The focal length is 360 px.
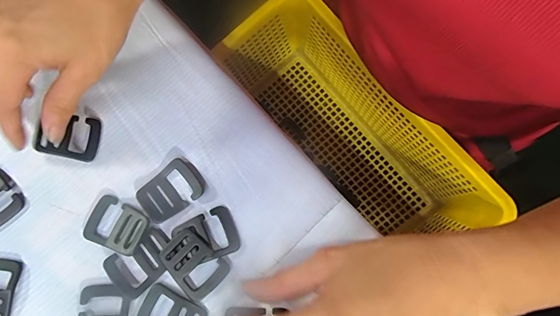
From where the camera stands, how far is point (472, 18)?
0.201m

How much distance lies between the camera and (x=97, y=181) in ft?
0.830

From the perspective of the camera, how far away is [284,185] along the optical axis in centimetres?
26.3

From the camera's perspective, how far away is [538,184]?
37.9cm

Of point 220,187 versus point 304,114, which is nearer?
point 220,187

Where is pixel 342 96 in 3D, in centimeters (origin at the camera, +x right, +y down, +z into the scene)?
(7.3, -7.3, 44.5)

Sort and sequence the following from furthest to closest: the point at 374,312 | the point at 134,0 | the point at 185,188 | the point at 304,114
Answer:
the point at 304,114, the point at 185,188, the point at 134,0, the point at 374,312

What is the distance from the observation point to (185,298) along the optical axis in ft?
0.775

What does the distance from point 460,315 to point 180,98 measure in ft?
0.732

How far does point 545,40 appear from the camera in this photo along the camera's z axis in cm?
18.0

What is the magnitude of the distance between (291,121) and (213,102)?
0.193 metres

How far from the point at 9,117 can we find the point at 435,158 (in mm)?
356

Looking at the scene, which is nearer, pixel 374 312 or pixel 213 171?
pixel 374 312

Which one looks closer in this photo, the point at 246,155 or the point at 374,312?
the point at 374,312

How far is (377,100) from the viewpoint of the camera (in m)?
0.379

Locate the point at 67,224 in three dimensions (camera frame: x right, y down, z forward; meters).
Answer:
(-0.150, 0.046, 0.243)

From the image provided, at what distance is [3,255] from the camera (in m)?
0.233

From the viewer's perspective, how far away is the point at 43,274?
0.232 m

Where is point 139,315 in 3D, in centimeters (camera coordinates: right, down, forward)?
(-9.3, 10.4, 23.0)

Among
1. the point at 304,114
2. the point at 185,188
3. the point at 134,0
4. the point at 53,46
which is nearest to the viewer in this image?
the point at 53,46

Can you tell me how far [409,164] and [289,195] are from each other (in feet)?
0.704

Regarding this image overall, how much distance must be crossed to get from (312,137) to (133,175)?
0.248 m

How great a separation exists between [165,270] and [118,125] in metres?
0.113
